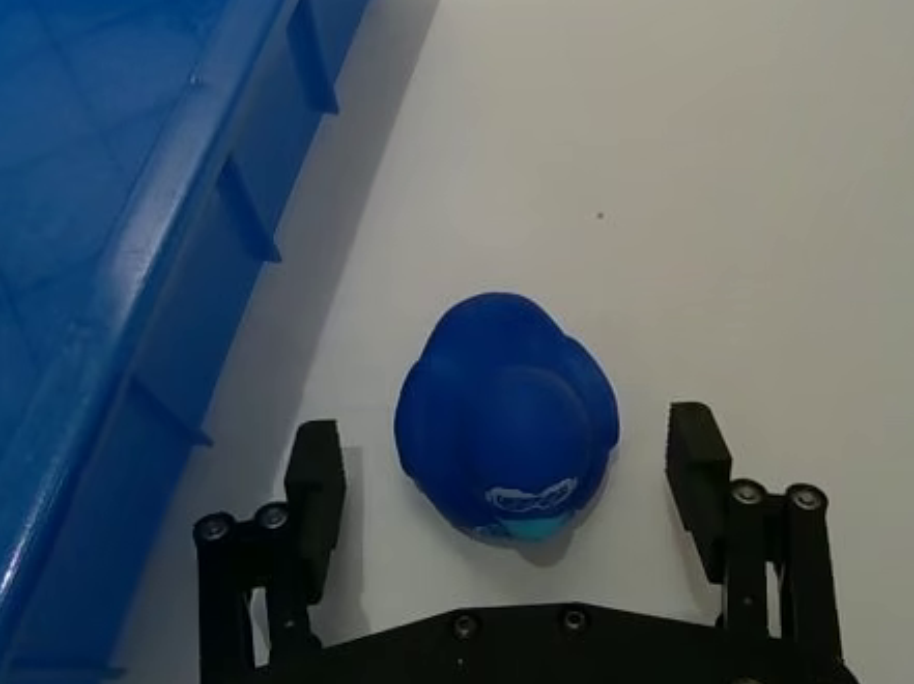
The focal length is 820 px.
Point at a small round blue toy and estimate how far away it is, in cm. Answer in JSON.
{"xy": [506, 425], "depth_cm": 14.9}
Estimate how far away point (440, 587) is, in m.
0.174
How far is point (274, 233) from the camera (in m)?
0.210
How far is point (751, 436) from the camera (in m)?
0.193
